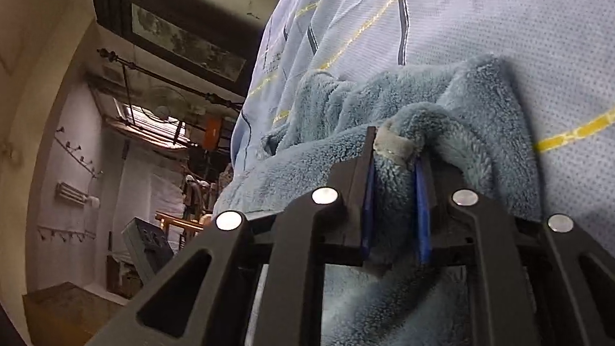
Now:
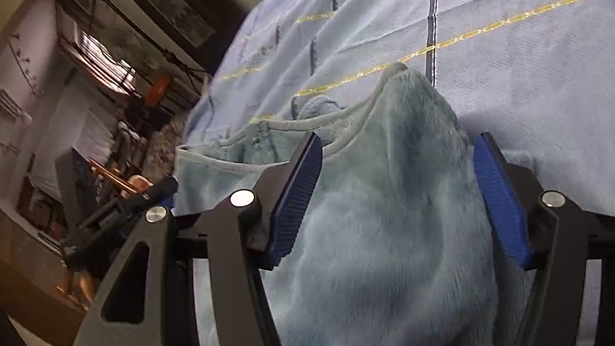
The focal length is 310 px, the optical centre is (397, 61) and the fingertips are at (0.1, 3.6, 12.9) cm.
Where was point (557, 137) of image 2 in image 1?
[525, 26]
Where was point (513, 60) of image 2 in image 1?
out of view
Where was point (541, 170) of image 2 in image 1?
[512, 67]
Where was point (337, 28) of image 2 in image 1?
[326, 8]
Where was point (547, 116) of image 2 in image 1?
[511, 9]
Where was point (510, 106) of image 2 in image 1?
[473, 13]
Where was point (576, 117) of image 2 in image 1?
out of view
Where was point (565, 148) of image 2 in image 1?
[535, 35]
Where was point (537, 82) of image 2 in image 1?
out of view
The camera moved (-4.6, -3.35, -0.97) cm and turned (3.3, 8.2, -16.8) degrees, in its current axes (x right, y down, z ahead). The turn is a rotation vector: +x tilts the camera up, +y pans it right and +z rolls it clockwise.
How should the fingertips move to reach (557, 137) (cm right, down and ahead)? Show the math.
In image 1: (525, 26)
Lens distortion: too large to triangulate
Depth ≈ 14.8 cm
Right of the camera ≈ 8.7 cm
Down from the camera ≈ 4.1 cm
Offset = (right, down, depth) − fingertips = (8.7, 4.1, 14.8) − (0.1, 3.6, 12.9) = (8.6, 0.5, 1.9) cm
Would closing now pinch that exact spot? no
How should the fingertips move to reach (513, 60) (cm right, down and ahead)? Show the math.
In image 1: out of view, so can't triangulate
Depth ≈ 19.9 cm
Right of the camera ≈ 7.8 cm
Down from the camera ≈ -0.1 cm
Offset = (right, down, depth) − fingertips = (7.8, -0.1, 19.9) − (0.1, 3.6, 12.9) = (7.7, -3.7, 7.0) cm
Would closing now pinch that exact spot? no
